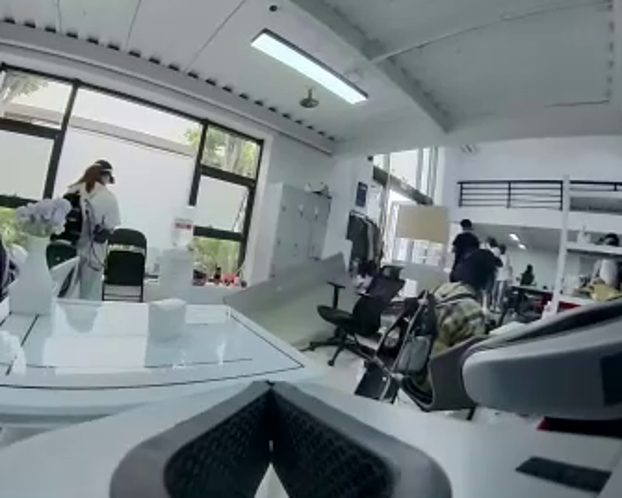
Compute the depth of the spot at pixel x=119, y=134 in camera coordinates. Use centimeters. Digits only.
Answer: 269.7
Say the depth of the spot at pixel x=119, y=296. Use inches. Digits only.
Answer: 102.8
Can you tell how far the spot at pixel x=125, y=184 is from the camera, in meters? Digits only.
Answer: 2.830
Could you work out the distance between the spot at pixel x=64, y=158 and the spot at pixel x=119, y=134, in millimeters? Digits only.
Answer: 715
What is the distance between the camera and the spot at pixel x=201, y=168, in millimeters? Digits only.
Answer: 3414
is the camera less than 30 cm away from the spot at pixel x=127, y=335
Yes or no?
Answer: No
